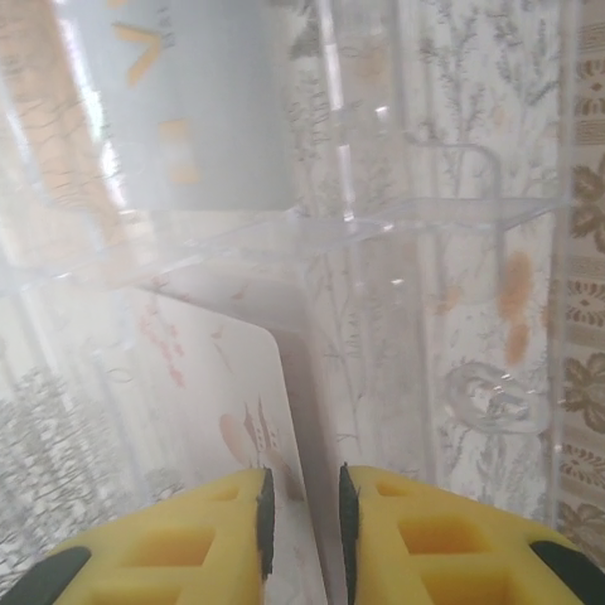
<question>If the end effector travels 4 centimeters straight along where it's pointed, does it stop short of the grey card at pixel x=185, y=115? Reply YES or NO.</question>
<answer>YES</answer>
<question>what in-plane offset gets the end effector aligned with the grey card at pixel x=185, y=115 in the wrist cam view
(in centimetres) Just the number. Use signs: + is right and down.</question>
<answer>[-3.4, -6.1]</answer>
